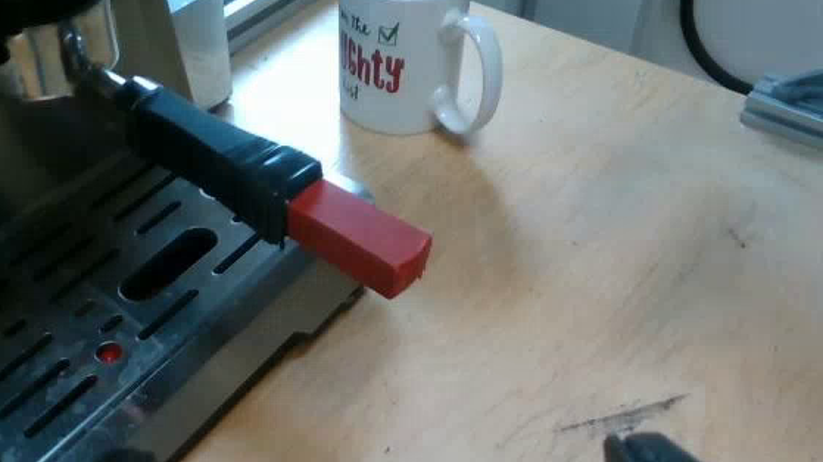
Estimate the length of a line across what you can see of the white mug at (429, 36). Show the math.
True size ~ 9.7 cm
Endpoints: (340, 36), (495, 36)
Size in pixels = 495 - 340 = 155 px
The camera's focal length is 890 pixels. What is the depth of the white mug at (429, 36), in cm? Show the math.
Distance from the camera = focal length * true size / size in pixels = 890 * 9.7 / 155 = 55.7 cm
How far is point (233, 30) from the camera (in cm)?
63.6
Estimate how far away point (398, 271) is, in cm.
28.2
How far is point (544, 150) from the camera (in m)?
0.578
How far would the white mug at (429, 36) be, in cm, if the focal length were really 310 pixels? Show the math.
Distance from the camera = focal length * true size / size in pixels = 310 * 9.7 / 155 = 19.4 cm
